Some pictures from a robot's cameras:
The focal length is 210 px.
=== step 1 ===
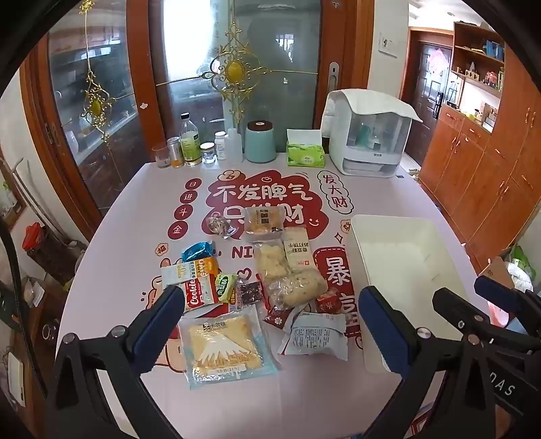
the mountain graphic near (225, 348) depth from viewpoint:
28.4 centimetres
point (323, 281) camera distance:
36.1 centimetres
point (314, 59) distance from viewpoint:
53.6 centimetres
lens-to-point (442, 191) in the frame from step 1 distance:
156.3 centimetres
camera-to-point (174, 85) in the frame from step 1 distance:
56.4 centimetres
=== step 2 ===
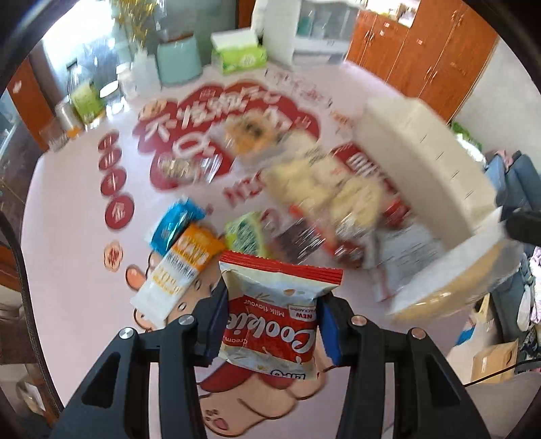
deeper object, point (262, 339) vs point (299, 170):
point (299, 170)
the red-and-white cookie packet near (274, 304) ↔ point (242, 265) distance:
2.6 centimetres
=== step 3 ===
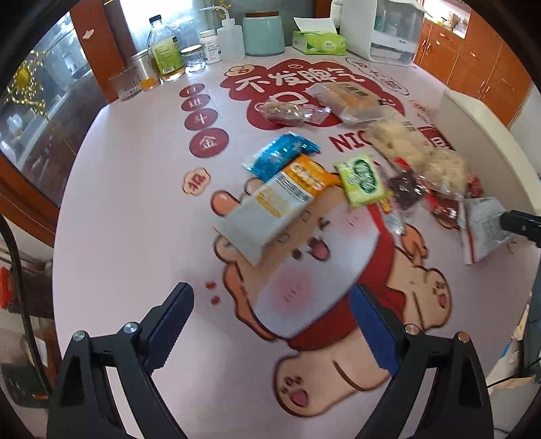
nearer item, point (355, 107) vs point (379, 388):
point (379, 388)
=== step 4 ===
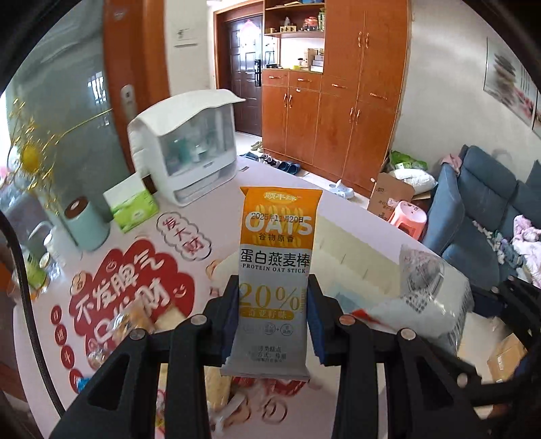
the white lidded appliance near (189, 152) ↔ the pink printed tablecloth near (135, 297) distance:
38.2 centimetres
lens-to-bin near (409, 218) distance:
122.1 centimetres
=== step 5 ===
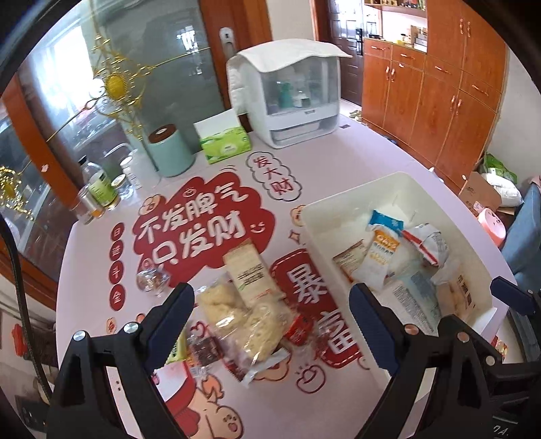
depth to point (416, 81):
105.4 centimetres
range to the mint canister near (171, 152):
49.6 centimetres
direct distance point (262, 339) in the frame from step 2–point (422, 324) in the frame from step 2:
25.6 centimetres
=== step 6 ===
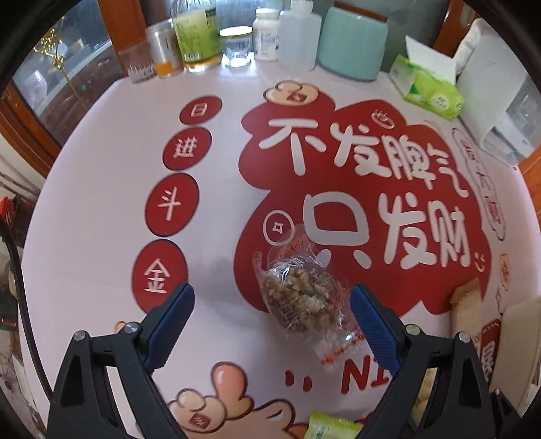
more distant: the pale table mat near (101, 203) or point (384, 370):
the pale table mat near (101, 203)
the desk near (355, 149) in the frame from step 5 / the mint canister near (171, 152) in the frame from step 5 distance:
51.3 centimetres
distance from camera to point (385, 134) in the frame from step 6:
20.8 centimetres
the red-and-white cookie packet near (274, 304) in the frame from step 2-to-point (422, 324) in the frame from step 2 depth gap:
10.6 centimetres
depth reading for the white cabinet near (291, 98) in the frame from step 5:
45.4 centimetres
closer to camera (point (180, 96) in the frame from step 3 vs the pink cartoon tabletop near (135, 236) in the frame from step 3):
the pink cartoon tabletop near (135, 236) in the frame from step 3
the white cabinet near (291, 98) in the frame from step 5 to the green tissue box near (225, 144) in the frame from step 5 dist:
21.5 centimetres
